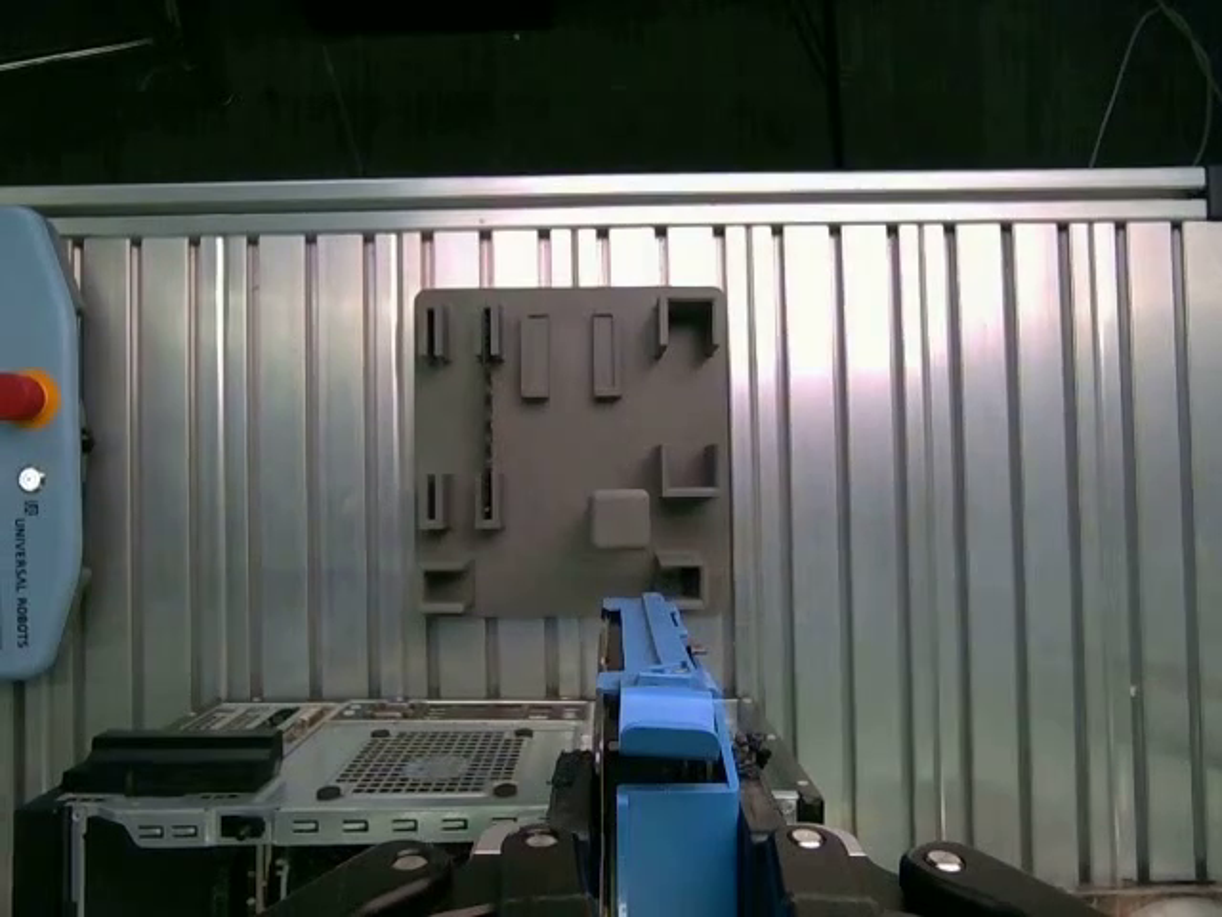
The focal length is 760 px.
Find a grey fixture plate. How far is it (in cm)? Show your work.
Position in the image: (569, 449)
Edge pixels: (569, 287), (574, 617)
Size in the image = sqrt((574 - 569)**2 + (617 - 287)**2) = 330 px
Actual size ~ 21.7 cm
Distance from the camera = focal length * actual size / size in the image = 760 * 21.7 / 330 = 50.0 cm
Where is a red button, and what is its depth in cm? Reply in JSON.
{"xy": [23, 400], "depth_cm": 44.3}
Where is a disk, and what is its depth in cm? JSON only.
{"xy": [659, 717], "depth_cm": 13.5}
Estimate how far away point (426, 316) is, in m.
0.481
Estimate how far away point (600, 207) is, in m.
0.510
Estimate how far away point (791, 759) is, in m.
0.387
